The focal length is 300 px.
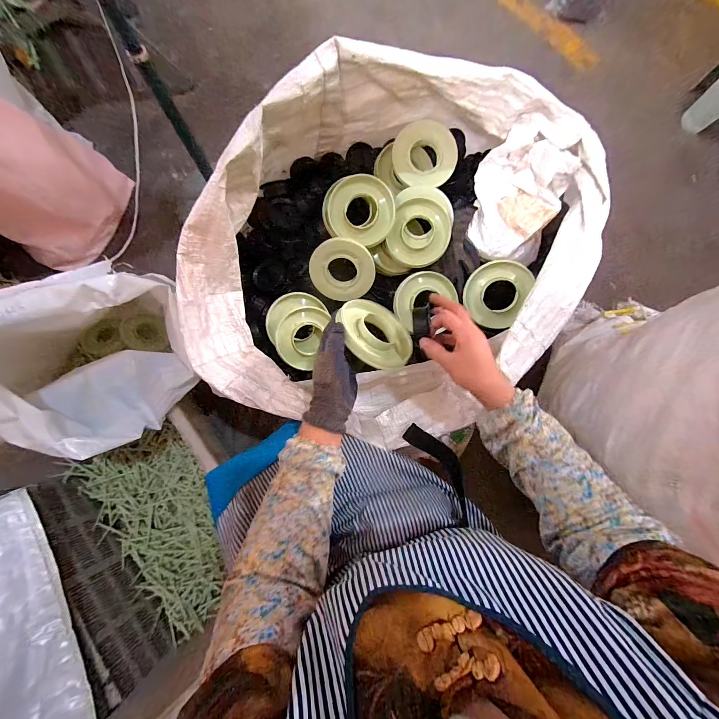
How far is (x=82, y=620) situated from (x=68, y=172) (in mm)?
1113

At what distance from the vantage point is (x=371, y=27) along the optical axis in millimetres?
1609

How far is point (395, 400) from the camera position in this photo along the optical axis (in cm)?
56.0

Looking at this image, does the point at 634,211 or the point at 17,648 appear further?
the point at 634,211

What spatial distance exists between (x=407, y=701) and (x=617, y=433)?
47.6cm

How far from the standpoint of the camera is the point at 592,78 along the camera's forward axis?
5.071ft

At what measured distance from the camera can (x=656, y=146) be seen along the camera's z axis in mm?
1393

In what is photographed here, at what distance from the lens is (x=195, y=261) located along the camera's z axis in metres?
0.484

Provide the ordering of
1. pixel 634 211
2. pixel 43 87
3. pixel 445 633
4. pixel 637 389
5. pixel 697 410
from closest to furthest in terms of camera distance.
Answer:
pixel 445 633
pixel 697 410
pixel 637 389
pixel 43 87
pixel 634 211

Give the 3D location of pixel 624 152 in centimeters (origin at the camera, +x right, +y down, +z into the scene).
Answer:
(133.7, -104.3, 152.8)

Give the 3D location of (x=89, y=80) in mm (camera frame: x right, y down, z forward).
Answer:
(-991, -1026, 1113)

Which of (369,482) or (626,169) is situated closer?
(369,482)

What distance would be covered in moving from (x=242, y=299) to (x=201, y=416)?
1.499ft

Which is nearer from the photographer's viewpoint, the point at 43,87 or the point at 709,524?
the point at 709,524

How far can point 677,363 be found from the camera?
1.396ft

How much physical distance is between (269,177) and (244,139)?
196 millimetres

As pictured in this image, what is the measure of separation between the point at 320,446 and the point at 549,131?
0.646 meters

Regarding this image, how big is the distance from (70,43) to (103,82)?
12.3 centimetres

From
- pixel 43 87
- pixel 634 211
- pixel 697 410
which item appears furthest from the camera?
pixel 634 211

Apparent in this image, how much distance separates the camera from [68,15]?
3.227 ft

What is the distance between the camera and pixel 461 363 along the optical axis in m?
0.395

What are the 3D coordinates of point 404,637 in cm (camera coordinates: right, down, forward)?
(3.4, 20.6, 22.5)

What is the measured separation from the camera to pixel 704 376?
0.363m
